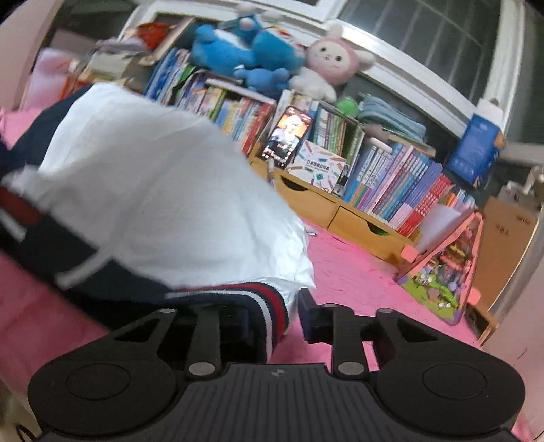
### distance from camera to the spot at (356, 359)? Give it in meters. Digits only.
0.061

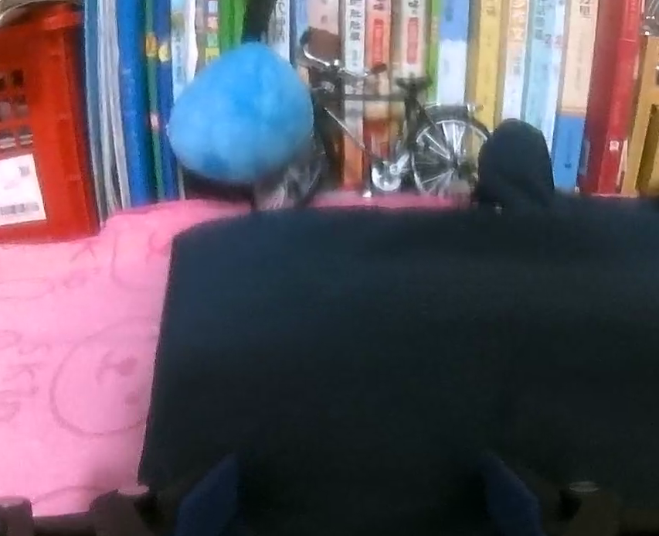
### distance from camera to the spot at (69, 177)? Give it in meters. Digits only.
0.307

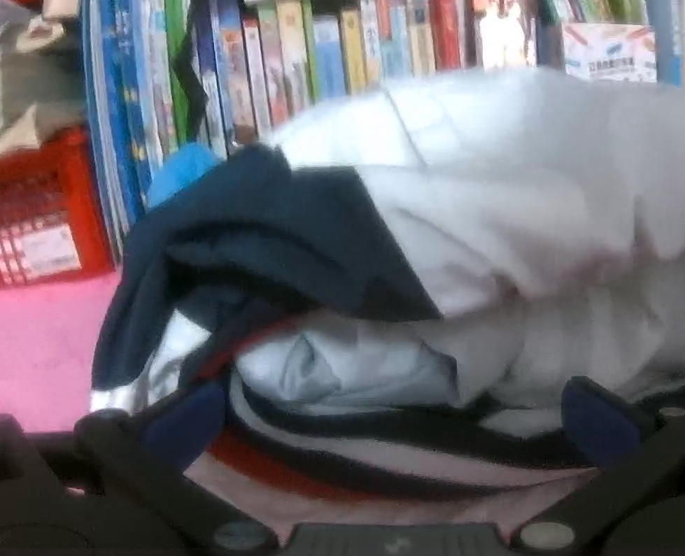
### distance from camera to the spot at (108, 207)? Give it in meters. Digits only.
0.442

